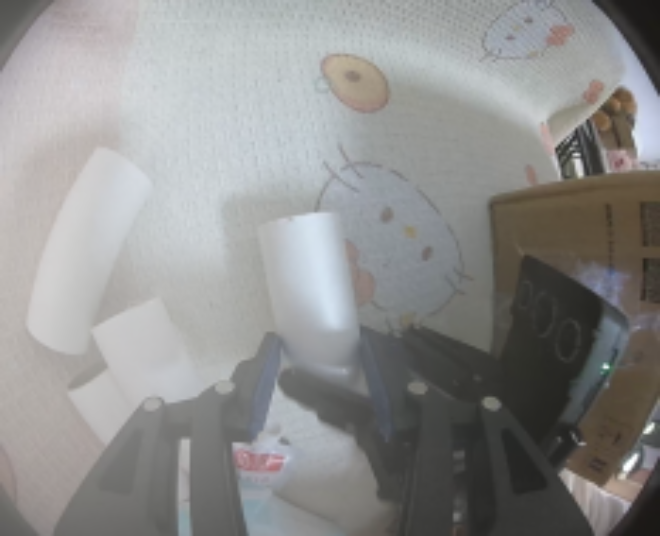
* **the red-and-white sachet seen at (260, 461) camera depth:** 14.6 cm.
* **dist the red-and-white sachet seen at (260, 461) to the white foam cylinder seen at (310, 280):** 14.7 cm.
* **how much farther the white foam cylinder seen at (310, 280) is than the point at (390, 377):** 2.2 cm.
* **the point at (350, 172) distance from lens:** 15.8 cm.
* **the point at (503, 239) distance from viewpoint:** 18.8 cm.
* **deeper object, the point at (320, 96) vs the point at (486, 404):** The point at (320, 96).
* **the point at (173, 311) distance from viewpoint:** 13.4 cm.
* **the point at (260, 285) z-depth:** 14.8 cm.
